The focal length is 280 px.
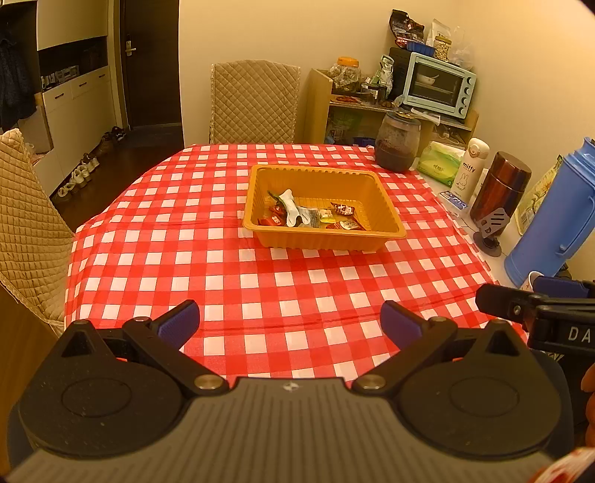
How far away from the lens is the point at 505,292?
0.232 m

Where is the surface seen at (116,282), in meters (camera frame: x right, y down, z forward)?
(-0.285, 0.079, 0.389)

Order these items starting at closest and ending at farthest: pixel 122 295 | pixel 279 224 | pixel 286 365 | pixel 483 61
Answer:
1. pixel 286 365
2. pixel 122 295
3. pixel 279 224
4. pixel 483 61

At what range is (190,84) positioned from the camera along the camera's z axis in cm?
130.9

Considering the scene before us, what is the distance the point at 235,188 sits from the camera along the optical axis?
612 mm

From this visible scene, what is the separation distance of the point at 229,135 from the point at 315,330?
46.27 inches

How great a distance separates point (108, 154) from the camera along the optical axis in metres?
2.317

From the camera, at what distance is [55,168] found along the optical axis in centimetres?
160.9

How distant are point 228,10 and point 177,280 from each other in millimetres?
1408

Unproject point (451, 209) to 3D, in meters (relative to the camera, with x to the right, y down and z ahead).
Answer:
(0.408, -0.062, 0.615)

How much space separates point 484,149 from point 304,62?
1120 mm

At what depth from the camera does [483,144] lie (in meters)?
0.562

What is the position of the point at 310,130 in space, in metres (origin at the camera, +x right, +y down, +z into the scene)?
(0.111, -0.562, 1.422)

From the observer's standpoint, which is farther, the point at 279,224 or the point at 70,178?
the point at 70,178

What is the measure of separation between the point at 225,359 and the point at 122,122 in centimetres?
333.3

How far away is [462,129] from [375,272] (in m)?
1.384

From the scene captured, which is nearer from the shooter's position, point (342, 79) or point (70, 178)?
point (342, 79)

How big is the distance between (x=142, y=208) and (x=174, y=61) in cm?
274.5

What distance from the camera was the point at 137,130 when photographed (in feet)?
9.095

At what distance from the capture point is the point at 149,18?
2.002 m

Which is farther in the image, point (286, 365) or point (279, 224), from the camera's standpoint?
point (279, 224)

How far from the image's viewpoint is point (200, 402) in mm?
51

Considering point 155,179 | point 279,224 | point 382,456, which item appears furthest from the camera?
point 155,179
